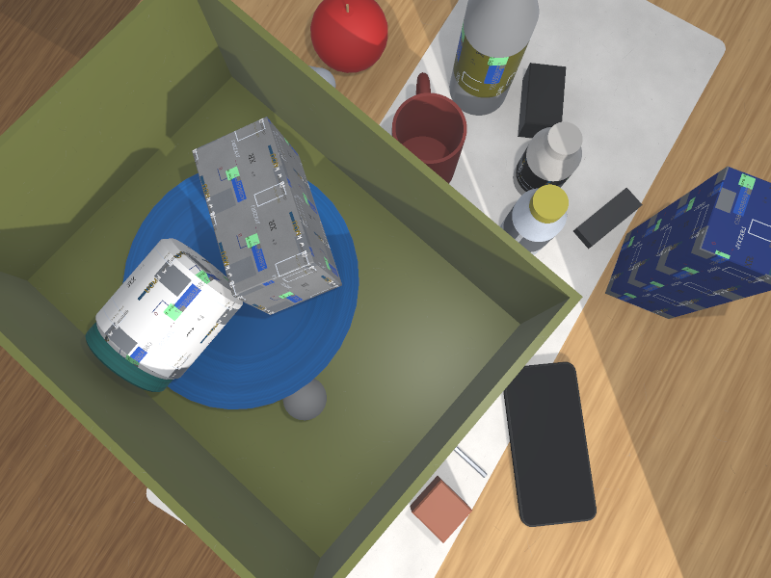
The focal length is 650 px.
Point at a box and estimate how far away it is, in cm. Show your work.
Pixel: (265, 219)
Edges: (234, 131), (292, 305)
Span in the image = sqrt((292 - 234)^2 + (305 - 131)^2) = 183 px
Actual span: about 15.2 cm
Distance from the camera = focal length * actual span / span in the image = 650 * 15.2 / 183 = 54.0 cm
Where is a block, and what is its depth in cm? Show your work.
Pixel: (607, 218)
Edges: (581, 239), (634, 195)
Span in the image = sqrt((634 - 581)^2 + (239 - 195)^2) = 69 px
Actual span: about 7.1 cm
Distance from the camera = focal length * actual span / span in the image = 650 * 7.1 / 69 = 66.9 cm
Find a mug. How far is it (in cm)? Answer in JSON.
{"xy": [431, 128], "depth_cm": 64.1}
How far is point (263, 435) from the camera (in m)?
0.612
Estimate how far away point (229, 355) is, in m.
0.612
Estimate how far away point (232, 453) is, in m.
0.609
